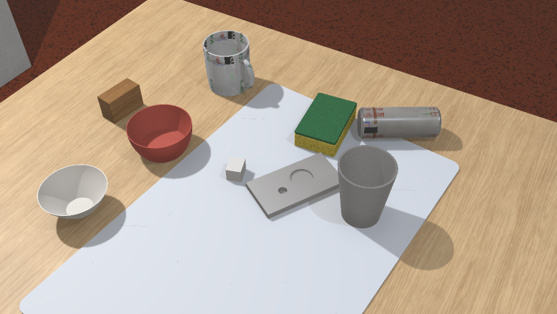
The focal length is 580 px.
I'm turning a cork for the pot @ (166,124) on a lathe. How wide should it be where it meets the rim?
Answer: 4 inches
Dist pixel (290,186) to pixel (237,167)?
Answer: 4 inches
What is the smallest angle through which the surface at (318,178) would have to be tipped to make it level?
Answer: 0°
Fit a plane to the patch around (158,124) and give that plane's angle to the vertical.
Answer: 24°
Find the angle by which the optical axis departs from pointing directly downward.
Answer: 45°
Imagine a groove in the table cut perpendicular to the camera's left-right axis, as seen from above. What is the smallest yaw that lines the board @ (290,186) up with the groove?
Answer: 61°
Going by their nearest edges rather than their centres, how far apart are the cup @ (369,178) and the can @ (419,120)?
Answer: 5 inches
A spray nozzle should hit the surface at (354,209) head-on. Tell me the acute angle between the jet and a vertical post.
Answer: 83°
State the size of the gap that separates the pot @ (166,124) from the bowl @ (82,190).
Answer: 3 inches
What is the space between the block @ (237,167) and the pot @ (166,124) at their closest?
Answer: 3 inches
